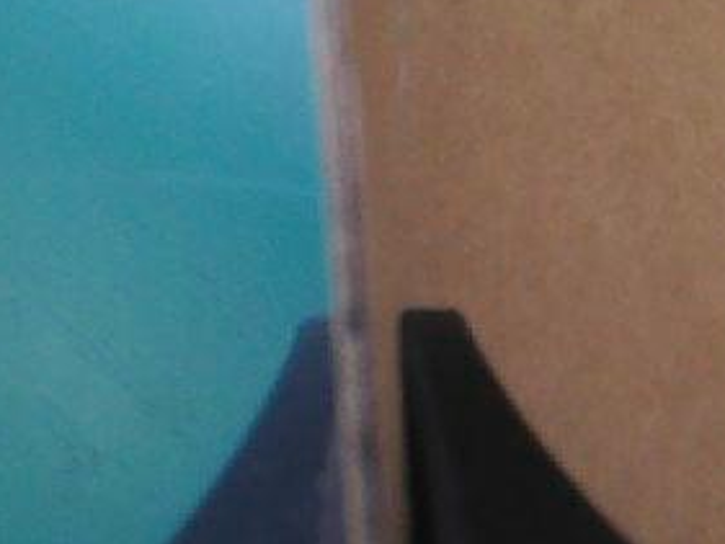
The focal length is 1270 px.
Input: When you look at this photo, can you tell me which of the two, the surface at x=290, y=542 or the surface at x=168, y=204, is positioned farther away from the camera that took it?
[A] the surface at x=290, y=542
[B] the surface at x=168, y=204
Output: B
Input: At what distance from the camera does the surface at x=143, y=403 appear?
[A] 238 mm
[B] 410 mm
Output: B
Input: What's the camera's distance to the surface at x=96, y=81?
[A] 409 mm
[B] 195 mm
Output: A
